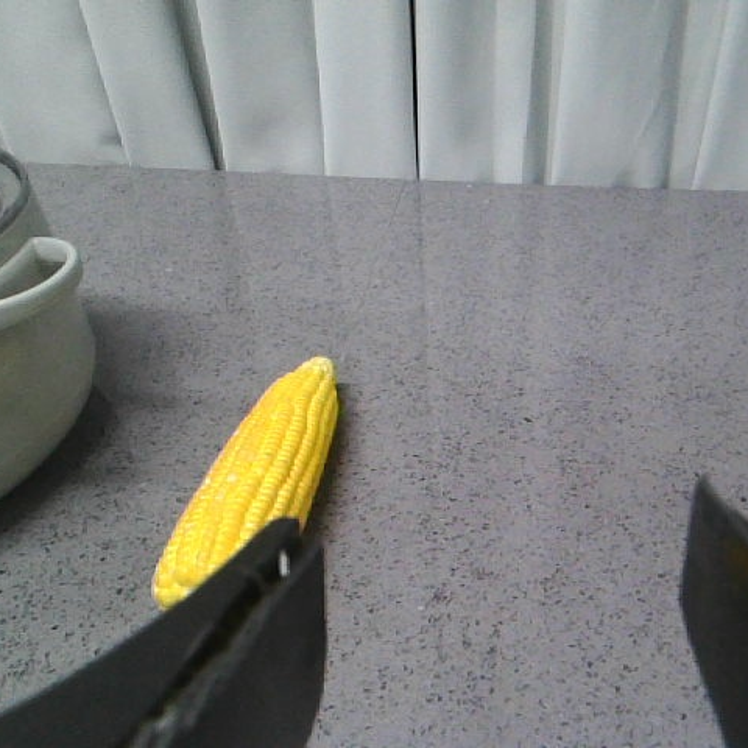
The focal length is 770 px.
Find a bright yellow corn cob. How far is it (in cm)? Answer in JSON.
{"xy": [262, 479], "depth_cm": 34.9}
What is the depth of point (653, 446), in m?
0.44
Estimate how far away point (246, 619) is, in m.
0.09
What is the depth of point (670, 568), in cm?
36.8
